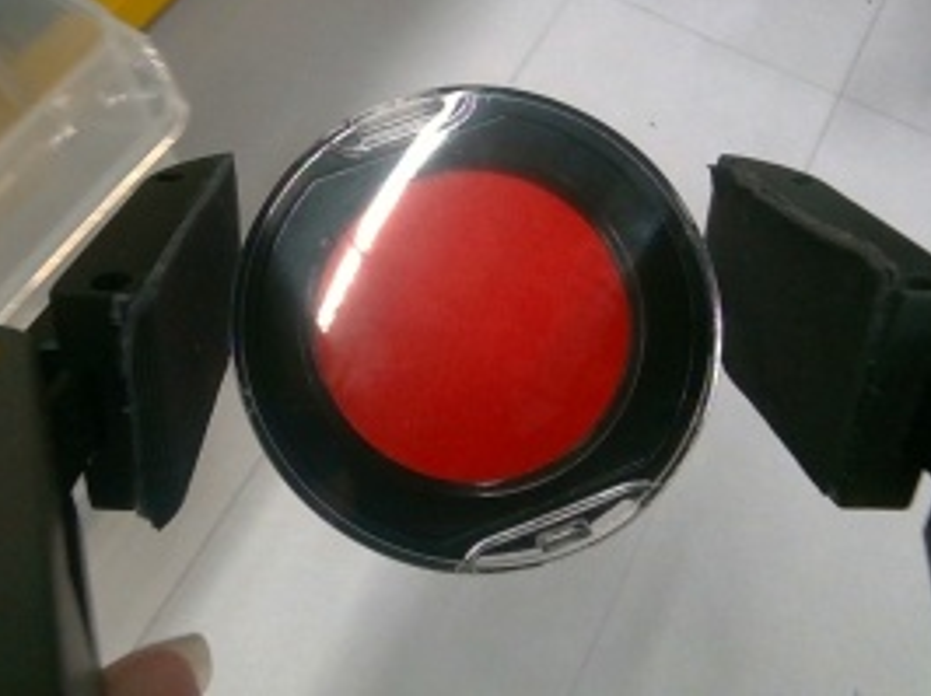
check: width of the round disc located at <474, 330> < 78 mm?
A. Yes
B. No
A.
